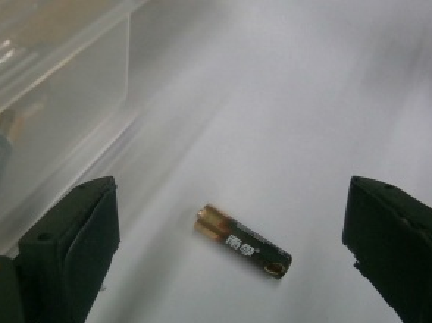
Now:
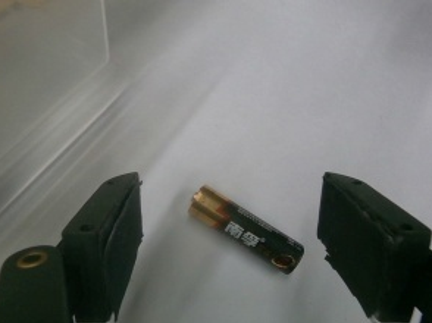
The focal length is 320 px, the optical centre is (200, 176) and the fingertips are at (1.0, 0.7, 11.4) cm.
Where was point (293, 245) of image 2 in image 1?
[282, 255]
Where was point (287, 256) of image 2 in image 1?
[277, 264]
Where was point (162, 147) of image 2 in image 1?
[170, 169]
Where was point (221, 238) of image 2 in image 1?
[222, 249]
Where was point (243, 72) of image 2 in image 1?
[238, 102]
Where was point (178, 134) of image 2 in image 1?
[184, 158]
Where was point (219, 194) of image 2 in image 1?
[220, 211]
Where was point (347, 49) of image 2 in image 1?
[328, 81]
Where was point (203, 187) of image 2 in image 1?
[207, 205]
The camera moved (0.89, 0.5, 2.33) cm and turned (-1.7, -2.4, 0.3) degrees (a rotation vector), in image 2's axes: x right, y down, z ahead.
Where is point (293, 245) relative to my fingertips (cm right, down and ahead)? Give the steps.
Match in image 1: (282, 255)
Lens distortion: small
With the camera's turn undone = (282, 255) rotated by (1.7, 2.4, -0.3) degrees = (296, 245)
Disparity in x = 296 - 293 = 3 px, too small to triangulate
Estimated depth ~ 13.0 cm
Right of the camera = (x - centre x) * depth / focal length = (293 - 200) * 13.0 / 320 = 3.8 cm
Down from the camera = (y - centre y) * depth / focal length = (245 - 176) * 13.0 / 320 = 2.8 cm
Offset = (right, down, depth) - fingertips = (3.8, 2.8, 13.0) - (1.0, 0.7, 11.4) = (2.8, 2.1, 1.6) cm
Between the fingers? no
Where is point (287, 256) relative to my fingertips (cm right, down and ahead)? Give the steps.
Match in image 1: (277, 264)
Lens distortion: small
With the camera's turn undone = (277, 264) rotated by (1.7, 2.4, -0.3) degrees = (291, 254)
Disparity in x = 291 - 287 = 4 px, too small to triangulate
Estimated depth ~ 12.8 cm
Right of the camera = (x - centre x) * depth / focal length = (287 - 200) * 12.8 / 320 = 3.5 cm
Down from the camera = (y - centre y) * depth / focal length = (256 - 176) * 12.8 / 320 = 3.2 cm
Offset = (right, down, depth) - fingertips = (3.5, 3.2, 12.8) - (1.0, 0.7, 11.4) = (2.5, 2.5, 1.4) cm
Between the fingers? no
